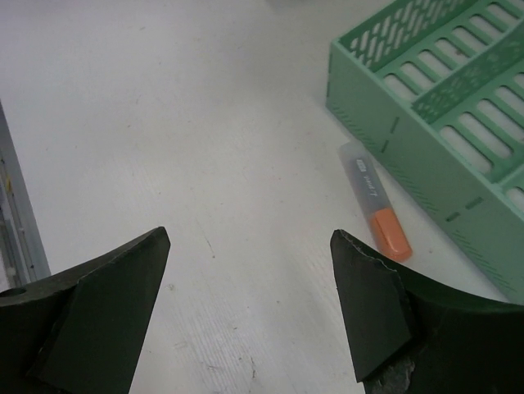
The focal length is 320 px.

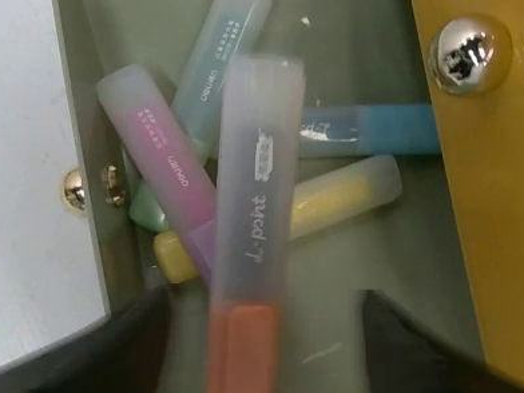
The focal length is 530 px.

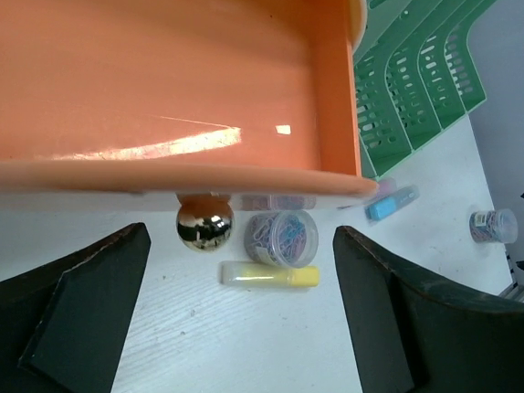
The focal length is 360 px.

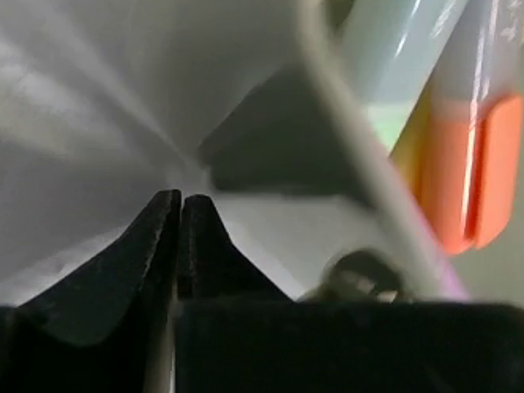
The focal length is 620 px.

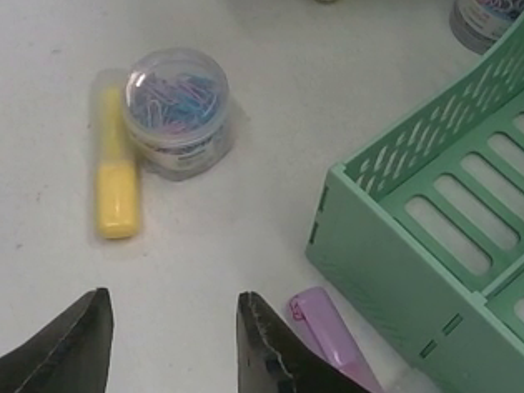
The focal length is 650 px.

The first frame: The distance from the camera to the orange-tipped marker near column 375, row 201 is 0.288 metres.
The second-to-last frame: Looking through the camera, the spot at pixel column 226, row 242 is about 0.108 metres away.
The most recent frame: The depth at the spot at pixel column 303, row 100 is 0.421 metres.
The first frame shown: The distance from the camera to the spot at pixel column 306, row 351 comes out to 0.267 metres.
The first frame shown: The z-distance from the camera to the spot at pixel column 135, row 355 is 0.117 metres.
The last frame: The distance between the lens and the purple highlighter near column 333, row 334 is 0.327 metres.
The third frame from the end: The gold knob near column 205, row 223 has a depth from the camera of 0.133 metres.
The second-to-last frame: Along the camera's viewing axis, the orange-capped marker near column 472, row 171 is 0.156 metres out.
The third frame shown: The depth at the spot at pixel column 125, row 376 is 0.302 metres.
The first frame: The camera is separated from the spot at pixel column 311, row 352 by 0.266 metres.
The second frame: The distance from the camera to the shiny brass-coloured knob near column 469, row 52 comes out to 0.142 metres.
